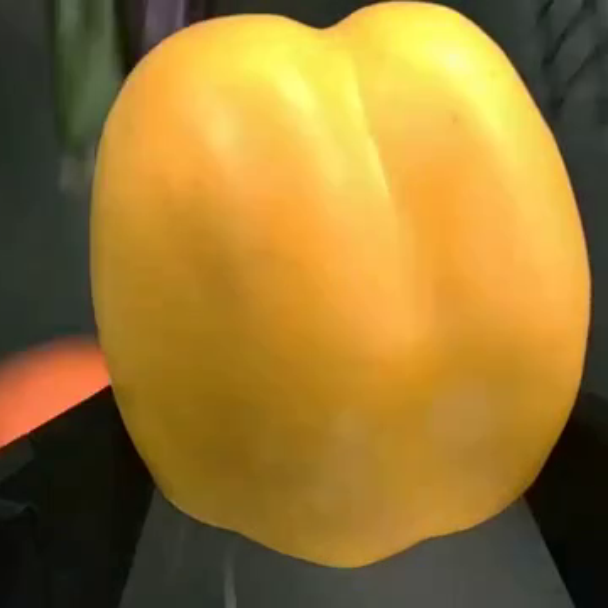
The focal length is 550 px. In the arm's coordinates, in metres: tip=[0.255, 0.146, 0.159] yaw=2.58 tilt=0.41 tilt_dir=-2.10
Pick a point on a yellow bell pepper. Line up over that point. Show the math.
Yellow bell pepper: pixel (338, 269)
Spot straight below the gripper: (347, 396)
Gap right in the image ≈ -0.005 m
Gap up in the image ≈ 0.019 m
Image right, in the arm's axes = (cos(yaw), sin(yaw)) = (cos(2.58), sin(2.58)) = (-0.846, 0.533)
Image up, in the arm's axes = (-sin(yaw), cos(yaw)) = (-0.533, -0.846)
Move = gap right · image right + gap up · image up = -0.005 · (-0.846, 0.533) + 0.019 · (-0.533, -0.846) = (-0.006, -0.019) m
Target = tip + move = (0.255, 0.146) + (-0.006, -0.019) = (0.249, 0.127) m
Length of the move = √((-0.006)² + (-0.019)²) = 0.01992 m
Already lined up (within 0.02 m)? 0.01992 < 0.02, so yes
